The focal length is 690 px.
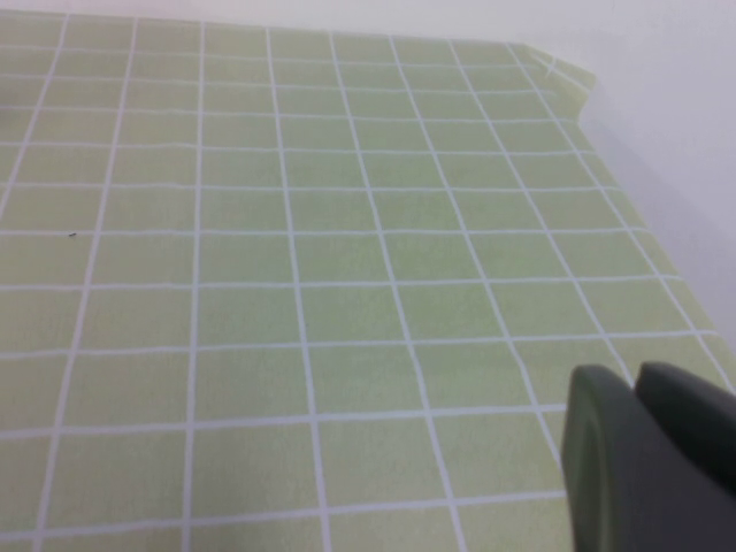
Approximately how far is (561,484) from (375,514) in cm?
7.6

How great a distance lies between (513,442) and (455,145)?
0.23m

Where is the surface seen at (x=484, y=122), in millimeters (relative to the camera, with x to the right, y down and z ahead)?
(86, -110, 474)

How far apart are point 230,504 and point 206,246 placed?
0.469 ft

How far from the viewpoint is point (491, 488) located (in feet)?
0.87

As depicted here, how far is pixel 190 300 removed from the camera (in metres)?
0.32

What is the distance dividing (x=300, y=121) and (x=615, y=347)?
24.0 centimetres

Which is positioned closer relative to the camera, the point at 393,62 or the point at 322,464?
the point at 322,464

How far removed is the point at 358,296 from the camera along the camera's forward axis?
1.099 feet

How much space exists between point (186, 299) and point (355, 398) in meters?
0.09

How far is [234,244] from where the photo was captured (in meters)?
0.35

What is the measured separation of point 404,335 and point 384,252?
0.06m

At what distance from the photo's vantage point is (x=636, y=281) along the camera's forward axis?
0.37 metres

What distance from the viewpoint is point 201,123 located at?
0.43 metres

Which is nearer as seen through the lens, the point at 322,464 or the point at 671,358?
the point at 322,464

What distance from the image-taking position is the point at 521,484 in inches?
10.59

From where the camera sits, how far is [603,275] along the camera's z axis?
368 millimetres

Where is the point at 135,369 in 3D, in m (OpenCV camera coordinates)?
(-0.092, 0.036, 0.287)

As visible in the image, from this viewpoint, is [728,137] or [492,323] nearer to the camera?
[492,323]

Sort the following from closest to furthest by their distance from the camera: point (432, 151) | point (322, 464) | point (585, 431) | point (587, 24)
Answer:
point (585, 431) → point (322, 464) → point (432, 151) → point (587, 24)

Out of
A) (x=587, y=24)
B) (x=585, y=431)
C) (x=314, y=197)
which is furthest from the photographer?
(x=587, y=24)

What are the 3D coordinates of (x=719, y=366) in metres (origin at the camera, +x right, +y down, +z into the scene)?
(0.170, 0.039, 0.328)

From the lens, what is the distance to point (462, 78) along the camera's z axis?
520 millimetres
